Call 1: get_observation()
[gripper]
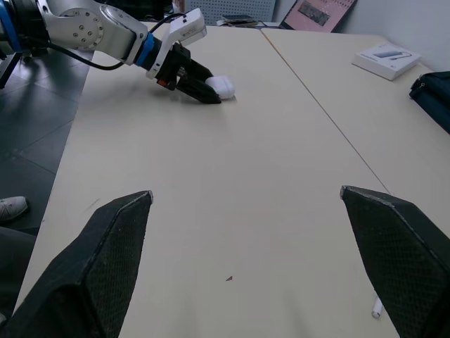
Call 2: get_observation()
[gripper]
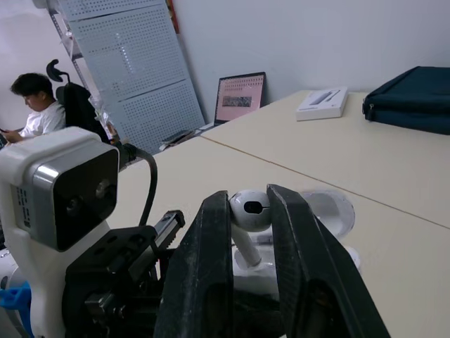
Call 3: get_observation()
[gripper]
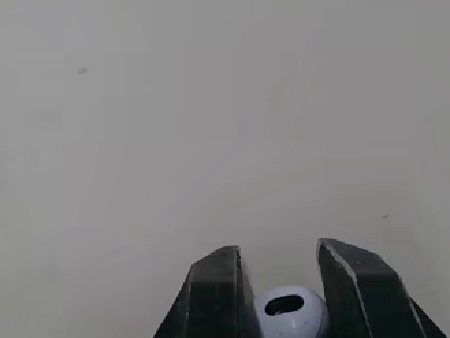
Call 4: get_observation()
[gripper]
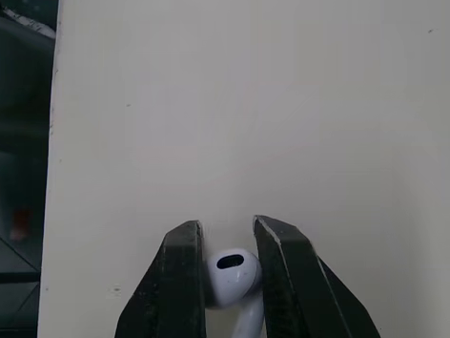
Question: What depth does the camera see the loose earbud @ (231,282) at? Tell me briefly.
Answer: Looks like 3.3 in.

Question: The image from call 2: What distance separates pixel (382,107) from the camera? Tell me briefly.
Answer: I'd estimate 21.1 in.

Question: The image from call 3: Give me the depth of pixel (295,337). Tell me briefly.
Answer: The camera is 3.2 in from pixel (295,337).

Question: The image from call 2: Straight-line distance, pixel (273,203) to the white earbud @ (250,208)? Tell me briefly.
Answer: ~0.3 in

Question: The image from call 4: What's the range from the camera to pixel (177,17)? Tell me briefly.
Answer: About 4.9 in from the camera.

